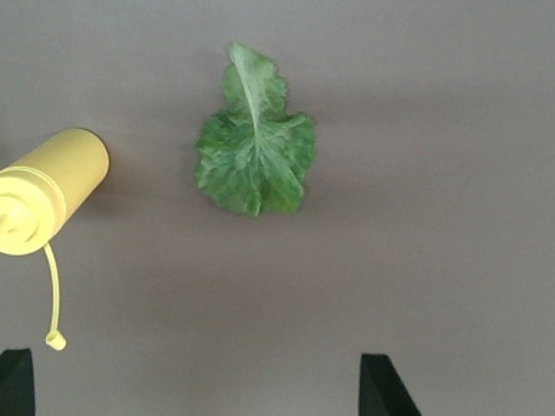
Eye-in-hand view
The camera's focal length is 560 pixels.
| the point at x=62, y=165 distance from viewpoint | 440 mm |
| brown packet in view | no |
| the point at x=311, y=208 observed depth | 574 mm |
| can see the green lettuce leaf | yes |
